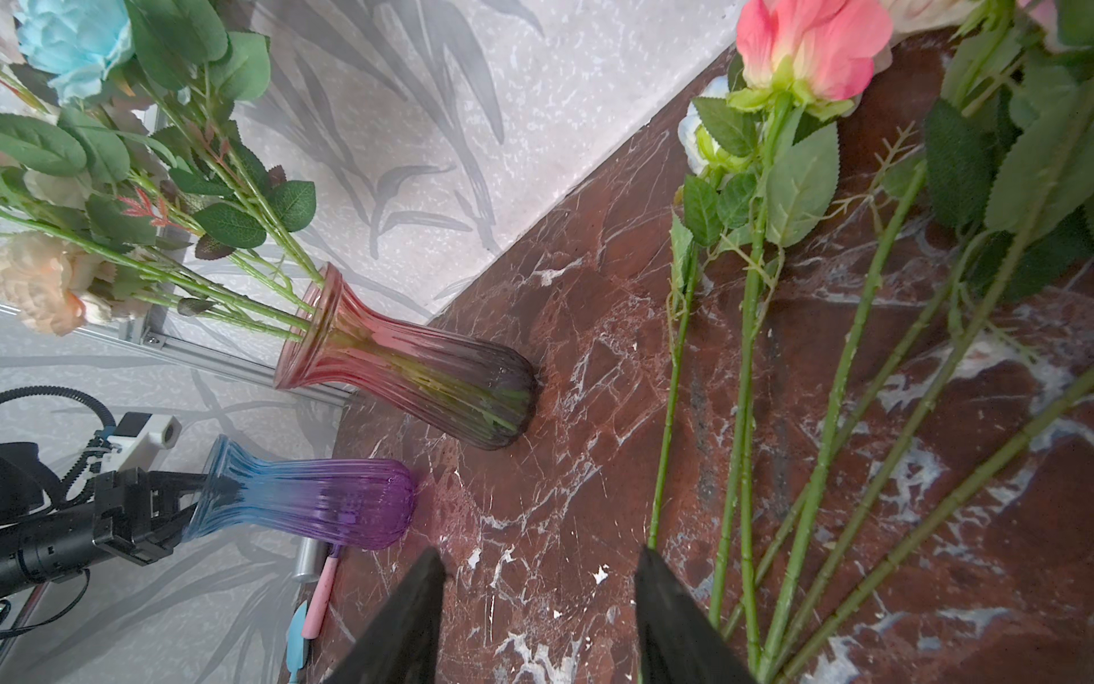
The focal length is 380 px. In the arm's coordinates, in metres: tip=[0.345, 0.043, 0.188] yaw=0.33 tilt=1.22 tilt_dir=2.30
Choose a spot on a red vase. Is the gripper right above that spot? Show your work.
Red vase: at (457, 381)
Where the gripper would land: (776, 591)
Gap right in the picture ≈ -0.200 m
Gap up in the picture ≈ 0.157 m
Picture right, in the arm's axes = (cos(yaw), sin(yaw)) = (cos(0.33), sin(0.33)) = (0.946, 0.324)
Picture up, in the arm's axes = (-sin(yaw), cos(yaw)) = (-0.324, 0.946)
Move = gap right * picture right + gap up * picture up = -0.200 * (0.946, 0.324) + 0.157 * (-0.324, 0.946) = (-0.240, 0.084) m
Target = tip + move = (0.345, 0.043) + (-0.240, 0.084) = (0.105, 0.127) m
Distance to move = sqrt((-0.240)^2 + 0.084^2) = 0.254 m
Lined up (within 0.02 m)? 0.254 >= 0.02, so no
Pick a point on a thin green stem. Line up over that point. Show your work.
Thin green stem: at (693, 276)
Where the gripper would land: (776, 591)
Gap right in the picture ≈ 0.000 m
Gap up in the picture ≈ 0.189 m
Picture right, in the arm's axes = (cos(yaw), sin(yaw)) = (cos(0.33), sin(0.33)) = (0.946, 0.324)
Picture up, in the arm's axes = (-sin(yaw), cos(yaw)) = (-0.324, 0.946)
Move = gap right * picture right + gap up * picture up = 0.000 * (0.946, 0.324) + 0.189 * (-0.324, 0.946) = (-0.061, 0.179) m
Target = tip + move = (0.345, 0.043) + (-0.061, 0.179) = (0.284, 0.222) m
Distance to move = sqrt((-0.061)^2 + 0.179^2) = 0.189 m
Already lined up (within 0.02 m)? 0.189 >= 0.02, so no
